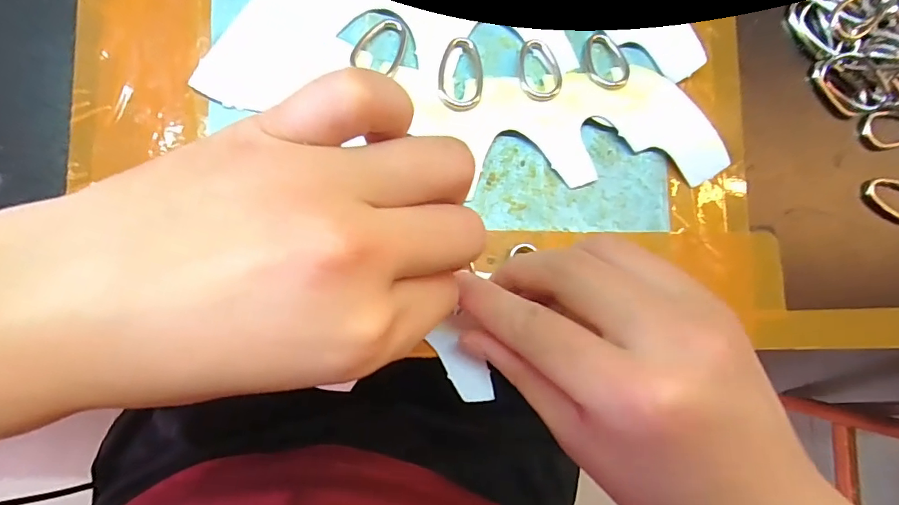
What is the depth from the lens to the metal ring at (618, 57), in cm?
22.4
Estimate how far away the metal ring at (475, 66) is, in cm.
21.2
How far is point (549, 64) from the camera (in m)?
0.215
